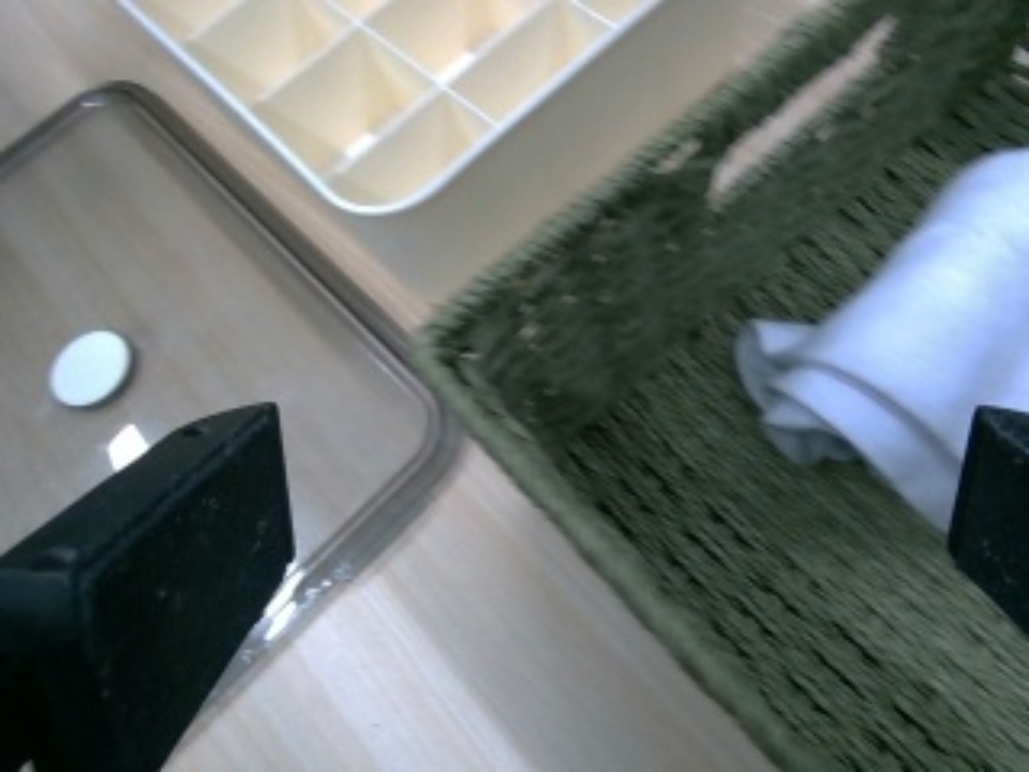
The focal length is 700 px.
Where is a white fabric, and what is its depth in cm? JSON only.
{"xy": [982, 323], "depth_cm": 18.2}
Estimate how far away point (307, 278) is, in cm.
30.5
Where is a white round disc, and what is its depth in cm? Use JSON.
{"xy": [91, 365], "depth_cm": 29.7}
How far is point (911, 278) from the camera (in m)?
0.188
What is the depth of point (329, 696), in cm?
23.6
